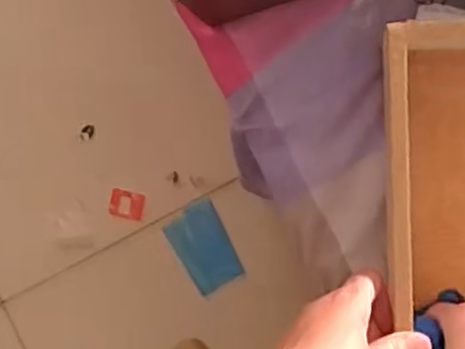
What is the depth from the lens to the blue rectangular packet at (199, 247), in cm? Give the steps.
Opposite edges: (185, 208), (228, 283)
Real span across the view ≈ 13.7 cm
Span in the image = √((228 - 185)² + (283 - 208)²) = 86 px
Focal length ≈ 700 px
Distance from the camera = focal length · real span / span in the image = 700 · 13.7 / 86 = 111.5 cm
